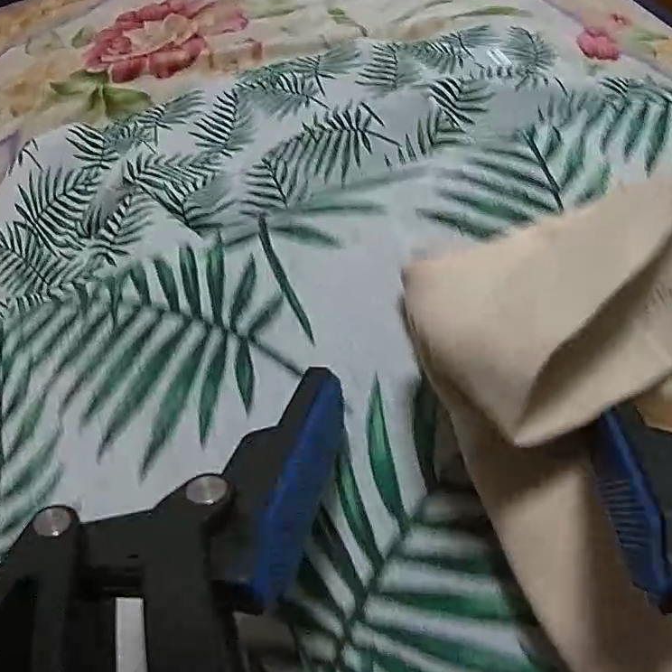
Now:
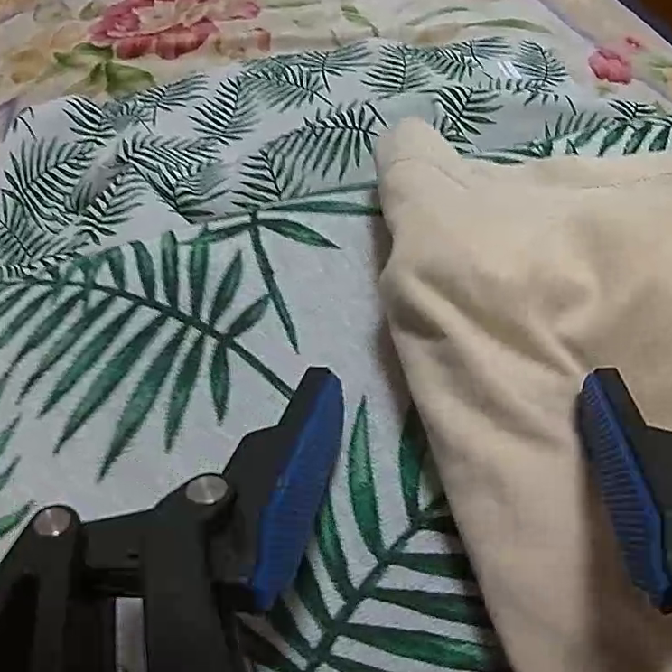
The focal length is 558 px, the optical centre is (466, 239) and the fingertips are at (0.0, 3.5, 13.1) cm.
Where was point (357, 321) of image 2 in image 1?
[369, 311]
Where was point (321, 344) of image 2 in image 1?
[336, 336]
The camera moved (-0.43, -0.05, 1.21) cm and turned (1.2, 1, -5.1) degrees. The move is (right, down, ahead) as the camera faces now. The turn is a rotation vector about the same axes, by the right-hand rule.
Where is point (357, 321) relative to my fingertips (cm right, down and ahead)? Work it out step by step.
Same point in image 1: (369, 311)
Lens distortion: small
Corrected for the turn = (369, 311) rotated by (-1.2, -1, 5.1) degrees = (352, 314)
Disparity in y = 314 - 321 = -7 px, too small to triangulate
Depth by eye ≈ 14.4 cm
Right of the camera = (x - centre x) · depth / focal length = (357 - 466) · 14.4 / 558 = -2.8 cm
Down from the camera = (y - centre y) · depth / focal length = (321 - 239) · 14.4 / 558 = 2.1 cm
Offset = (right, down, depth) - fingertips = (-2.8, 2.1, 14.4) - (0.0, 3.5, 13.1) = (-2.8, -1.4, 1.3) cm
Between the fingers? no
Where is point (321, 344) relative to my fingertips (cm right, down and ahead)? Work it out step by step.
Same point in image 1: (336, 336)
Lens distortion: small
Corrected for the turn = (336, 336) rotated by (-1.2, -1, 5.1) degrees = (316, 336)
Disparity in y = 336 - 344 = -8 px, too small to triangulate
Depth by eye ≈ 13.8 cm
Right of the camera ≈ -3.7 cm
Down from the camera ≈ 2.7 cm
Offset = (right, down, depth) - fingertips = (-3.7, 2.7, 13.8) - (0.0, 3.5, 13.1) = (-3.7, -0.8, 0.7) cm
Between the fingers? maybe
